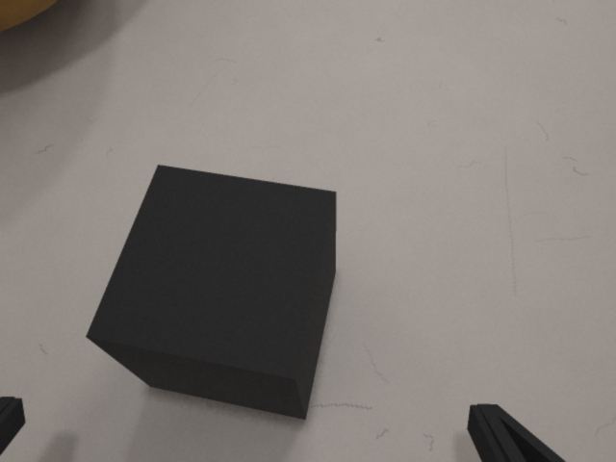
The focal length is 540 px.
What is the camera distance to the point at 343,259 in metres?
0.163

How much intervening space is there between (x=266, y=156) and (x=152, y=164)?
3.9cm

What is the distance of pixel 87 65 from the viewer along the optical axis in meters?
0.208

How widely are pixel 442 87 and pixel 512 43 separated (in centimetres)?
3.6

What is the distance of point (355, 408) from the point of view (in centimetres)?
14.2

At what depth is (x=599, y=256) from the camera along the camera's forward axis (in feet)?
0.525

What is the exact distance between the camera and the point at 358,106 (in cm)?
19.2

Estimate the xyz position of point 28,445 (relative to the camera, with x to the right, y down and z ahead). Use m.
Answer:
(-0.073, 0.056, 0.141)

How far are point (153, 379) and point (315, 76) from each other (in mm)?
122

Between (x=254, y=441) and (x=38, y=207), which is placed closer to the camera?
(x=254, y=441)

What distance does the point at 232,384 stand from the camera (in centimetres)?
12.0

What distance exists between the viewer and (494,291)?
0.156 metres

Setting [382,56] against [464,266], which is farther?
[382,56]

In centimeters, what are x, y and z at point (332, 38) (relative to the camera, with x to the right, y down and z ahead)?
(1.0, -7.5, 21.0)

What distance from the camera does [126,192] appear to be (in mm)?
179

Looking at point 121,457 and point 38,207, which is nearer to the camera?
point 121,457

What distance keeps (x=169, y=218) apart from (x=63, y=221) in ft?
0.233

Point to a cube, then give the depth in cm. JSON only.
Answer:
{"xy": [223, 290], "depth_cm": 11.3}
